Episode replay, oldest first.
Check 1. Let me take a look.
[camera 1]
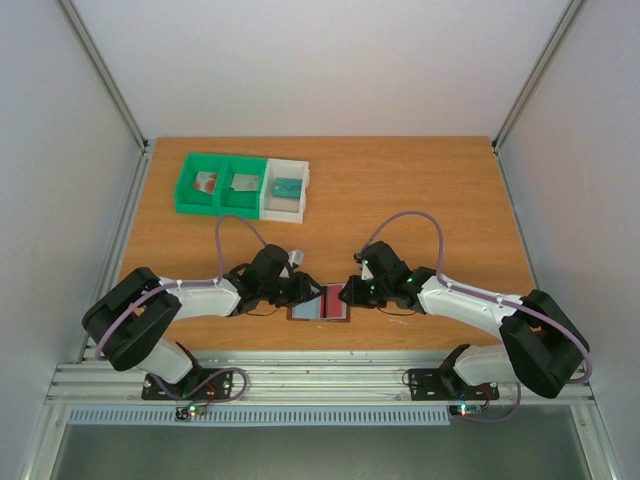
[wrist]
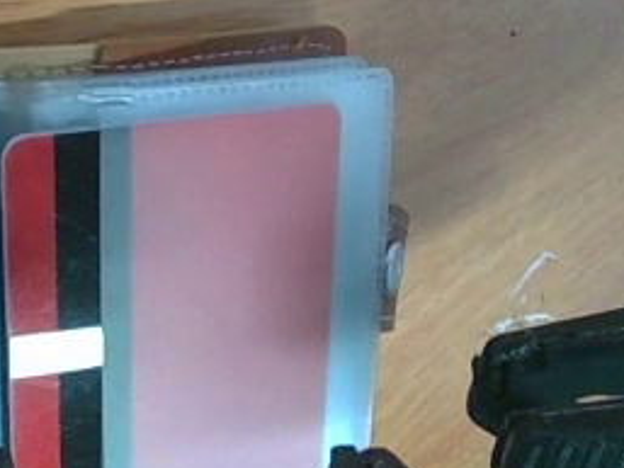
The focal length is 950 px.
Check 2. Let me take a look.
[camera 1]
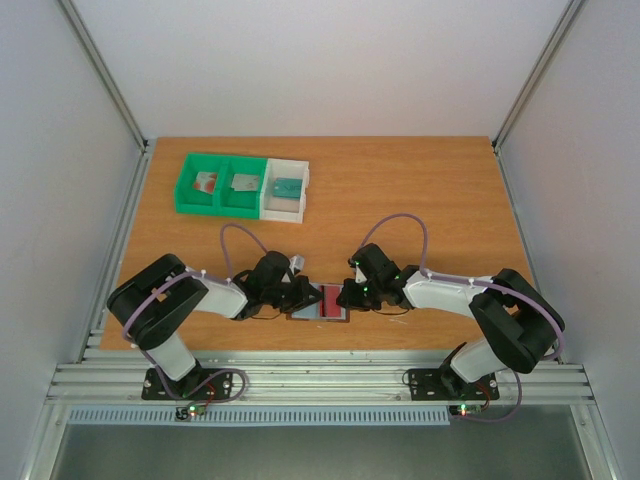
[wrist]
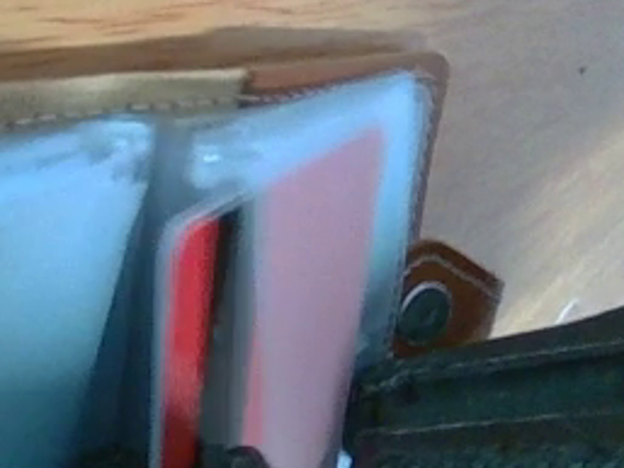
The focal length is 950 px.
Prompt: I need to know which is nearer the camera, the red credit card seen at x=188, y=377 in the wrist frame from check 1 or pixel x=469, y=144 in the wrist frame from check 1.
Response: red credit card seen at x=188, y=377 in the wrist frame from check 1

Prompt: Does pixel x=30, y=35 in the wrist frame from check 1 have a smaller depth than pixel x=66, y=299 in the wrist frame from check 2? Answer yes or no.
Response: No

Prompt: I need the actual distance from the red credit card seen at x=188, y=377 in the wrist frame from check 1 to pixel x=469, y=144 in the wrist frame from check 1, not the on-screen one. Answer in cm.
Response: 13

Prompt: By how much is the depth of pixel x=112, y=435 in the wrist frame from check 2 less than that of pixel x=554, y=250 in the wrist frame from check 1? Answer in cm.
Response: 21

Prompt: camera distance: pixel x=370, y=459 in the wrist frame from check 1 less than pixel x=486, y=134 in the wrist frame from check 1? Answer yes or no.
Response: Yes

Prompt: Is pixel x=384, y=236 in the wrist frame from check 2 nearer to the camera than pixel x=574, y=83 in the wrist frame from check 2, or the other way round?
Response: pixel x=384, y=236 in the wrist frame from check 2

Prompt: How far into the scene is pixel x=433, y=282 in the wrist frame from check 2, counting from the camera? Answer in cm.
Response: 15

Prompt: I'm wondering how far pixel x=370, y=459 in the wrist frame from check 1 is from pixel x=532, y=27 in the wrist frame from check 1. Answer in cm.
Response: 19

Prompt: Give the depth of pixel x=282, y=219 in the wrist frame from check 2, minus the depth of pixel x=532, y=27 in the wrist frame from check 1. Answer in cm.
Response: -16

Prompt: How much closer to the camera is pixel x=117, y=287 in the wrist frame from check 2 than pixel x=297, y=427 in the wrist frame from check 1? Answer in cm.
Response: 7

